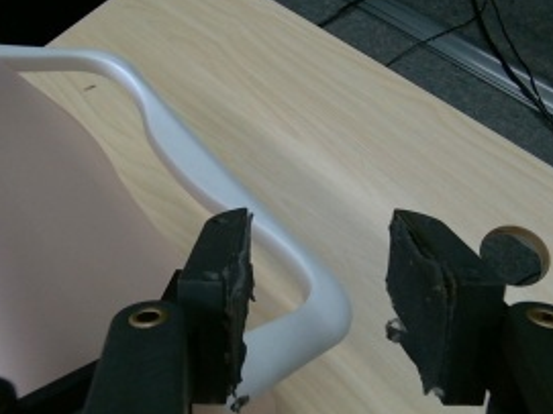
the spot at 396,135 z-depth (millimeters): 403
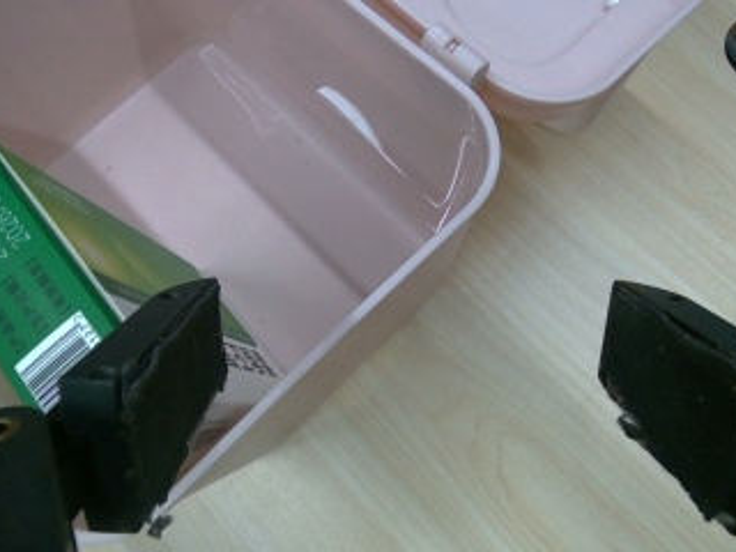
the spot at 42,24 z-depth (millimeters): 227
